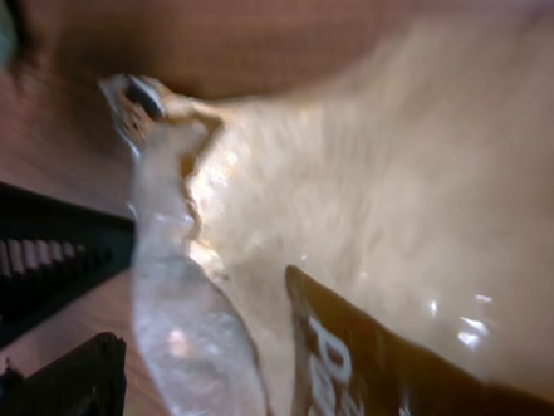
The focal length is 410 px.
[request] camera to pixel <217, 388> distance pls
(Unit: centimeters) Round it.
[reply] Approx. 22 cm.
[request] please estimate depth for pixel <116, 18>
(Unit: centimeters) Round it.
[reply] Approx. 20 cm.
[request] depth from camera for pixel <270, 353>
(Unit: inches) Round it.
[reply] Approx. 7 in.
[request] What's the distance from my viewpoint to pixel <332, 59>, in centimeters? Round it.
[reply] Approx. 14 cm.
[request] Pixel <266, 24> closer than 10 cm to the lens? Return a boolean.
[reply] False
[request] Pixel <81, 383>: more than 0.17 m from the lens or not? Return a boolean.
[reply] False
